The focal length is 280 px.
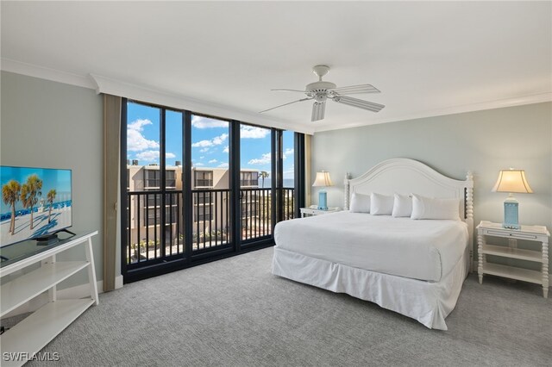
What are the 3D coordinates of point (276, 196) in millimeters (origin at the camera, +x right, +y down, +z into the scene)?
(9, 268, 5531)

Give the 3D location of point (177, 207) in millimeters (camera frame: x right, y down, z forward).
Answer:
(-1493, 359, 4164)

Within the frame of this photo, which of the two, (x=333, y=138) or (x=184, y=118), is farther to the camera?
(x=333, y=138)

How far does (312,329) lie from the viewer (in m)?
2.38

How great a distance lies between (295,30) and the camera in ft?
6.82

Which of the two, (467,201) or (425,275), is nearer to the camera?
(425,275)

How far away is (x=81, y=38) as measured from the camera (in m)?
2.20

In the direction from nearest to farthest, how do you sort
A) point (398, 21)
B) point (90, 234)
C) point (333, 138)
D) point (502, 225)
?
point (398, 21)
point (90, 234)
point (502, 225)
point (333, 138)

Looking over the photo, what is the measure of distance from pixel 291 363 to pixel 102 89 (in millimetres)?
3310

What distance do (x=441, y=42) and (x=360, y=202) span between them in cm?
282

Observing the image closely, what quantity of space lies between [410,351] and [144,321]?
2259 millimetres

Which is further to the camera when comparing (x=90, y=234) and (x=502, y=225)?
(x=502, y=225)

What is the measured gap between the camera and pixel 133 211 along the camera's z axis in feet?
12.6

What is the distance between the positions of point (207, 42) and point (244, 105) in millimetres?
1943

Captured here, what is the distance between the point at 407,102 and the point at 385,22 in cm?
224

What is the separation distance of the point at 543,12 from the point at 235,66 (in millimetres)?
2366

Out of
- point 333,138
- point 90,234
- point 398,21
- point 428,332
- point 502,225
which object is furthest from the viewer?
point 333,138

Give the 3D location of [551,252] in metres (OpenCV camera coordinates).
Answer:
(3.50, 0.88, 3.50)

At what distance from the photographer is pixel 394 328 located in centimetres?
239

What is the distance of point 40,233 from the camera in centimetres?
246

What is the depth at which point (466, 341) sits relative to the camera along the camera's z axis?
2186mm

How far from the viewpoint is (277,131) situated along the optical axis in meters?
5.54

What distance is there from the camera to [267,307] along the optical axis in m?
2.77
